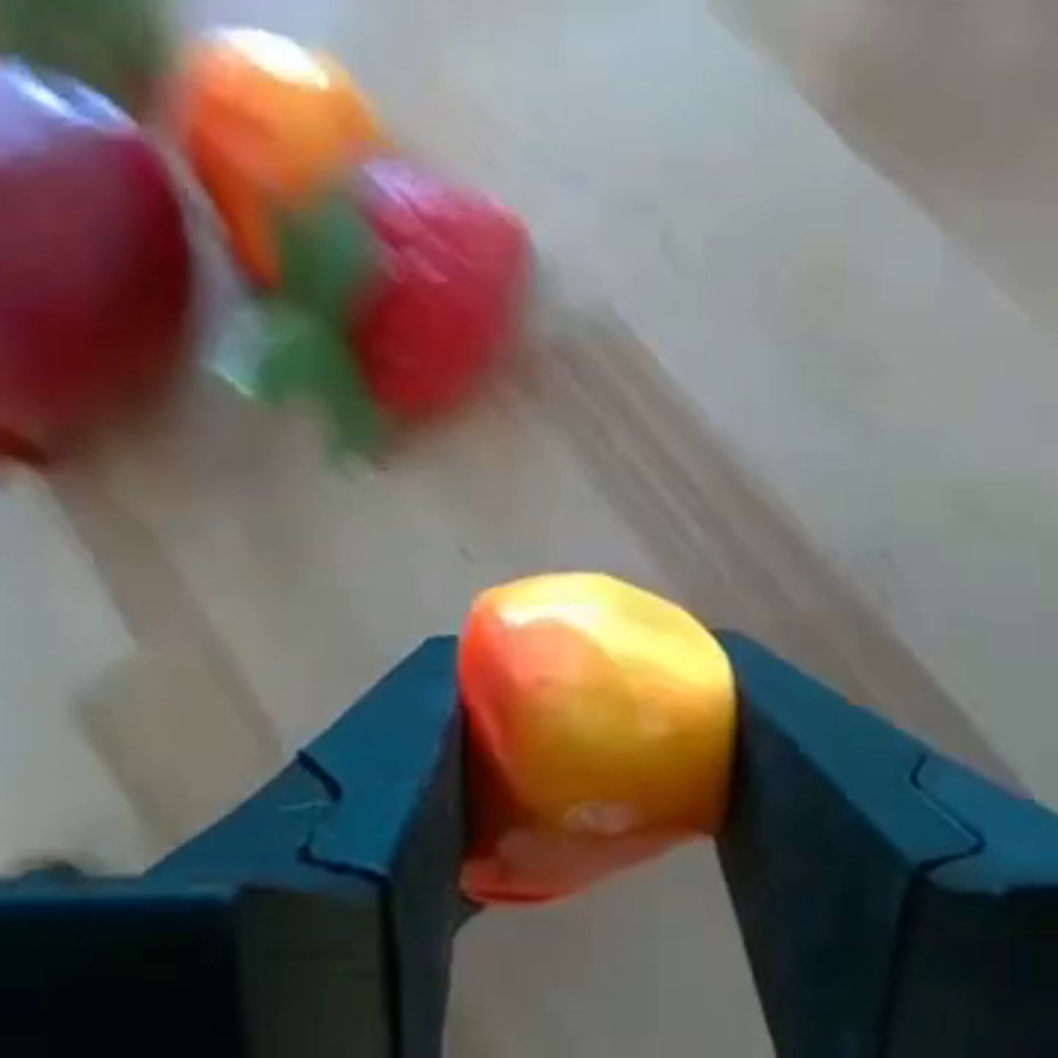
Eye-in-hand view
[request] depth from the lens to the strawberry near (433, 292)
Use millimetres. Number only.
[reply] 122
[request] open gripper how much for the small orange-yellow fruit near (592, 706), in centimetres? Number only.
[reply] 2.4
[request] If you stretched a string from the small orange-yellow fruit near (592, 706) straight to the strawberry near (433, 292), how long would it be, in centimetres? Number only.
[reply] 6.1
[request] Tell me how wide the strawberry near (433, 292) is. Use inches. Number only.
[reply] 1.2
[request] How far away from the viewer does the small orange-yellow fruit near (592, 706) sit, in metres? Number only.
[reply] 0.086
